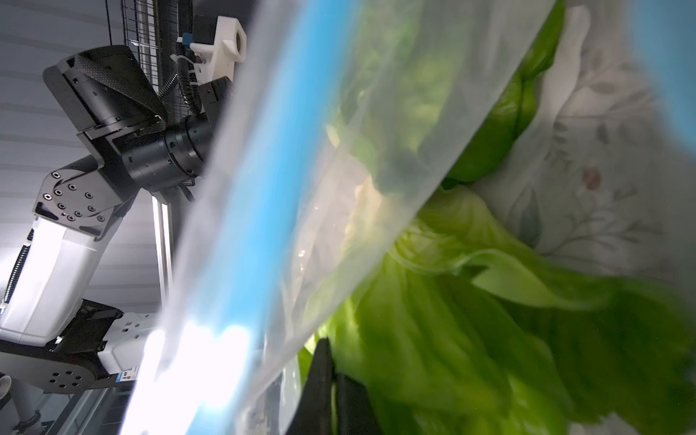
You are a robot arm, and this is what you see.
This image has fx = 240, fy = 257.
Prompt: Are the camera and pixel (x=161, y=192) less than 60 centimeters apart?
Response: yep

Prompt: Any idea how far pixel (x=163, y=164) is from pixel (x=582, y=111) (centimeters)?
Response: 31.2

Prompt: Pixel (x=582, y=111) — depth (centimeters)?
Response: 10.6

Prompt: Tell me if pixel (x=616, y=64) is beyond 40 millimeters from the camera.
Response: yep

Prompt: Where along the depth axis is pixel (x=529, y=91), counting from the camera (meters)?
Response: 0.122

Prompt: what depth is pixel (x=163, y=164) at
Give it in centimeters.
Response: 24.3

